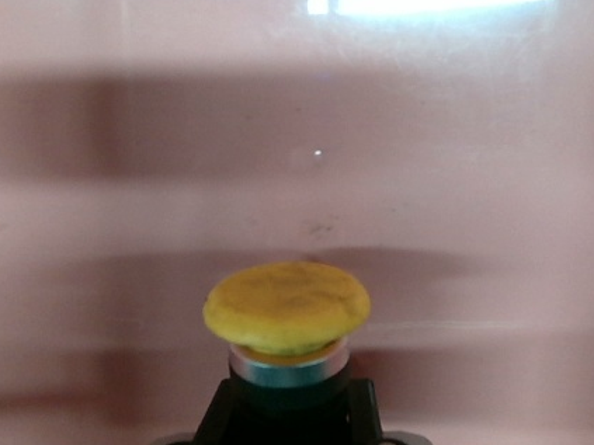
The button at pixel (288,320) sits 5.1 inches from the camera.
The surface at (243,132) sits 6.1 inches from the camera.
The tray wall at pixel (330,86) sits 5.8 inches from the camera.
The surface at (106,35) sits 5.9 inches from the camera.
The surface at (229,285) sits 5.7 inches from the camera.
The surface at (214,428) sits 5.3 inches from the camera.
